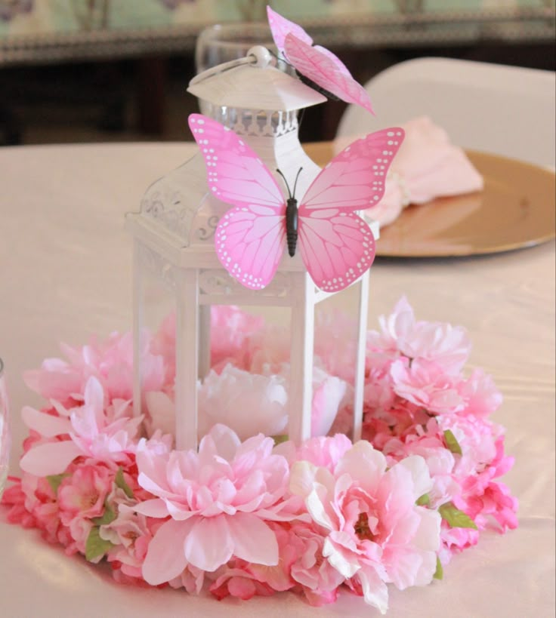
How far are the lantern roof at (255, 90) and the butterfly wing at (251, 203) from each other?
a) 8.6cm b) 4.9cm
a) 8.6cm
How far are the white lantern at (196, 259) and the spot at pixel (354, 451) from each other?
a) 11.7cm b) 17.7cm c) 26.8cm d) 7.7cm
b) 17.7cm
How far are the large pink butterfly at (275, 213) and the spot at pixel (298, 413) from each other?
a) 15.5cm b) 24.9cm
a) 15.5cm
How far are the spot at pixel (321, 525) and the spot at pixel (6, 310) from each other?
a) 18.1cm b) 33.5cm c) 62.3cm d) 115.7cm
c) 62.3cm
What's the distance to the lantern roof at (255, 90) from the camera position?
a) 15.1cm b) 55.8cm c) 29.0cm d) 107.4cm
d) 107.4cm
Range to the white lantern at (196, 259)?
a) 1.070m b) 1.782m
a) 1.070m
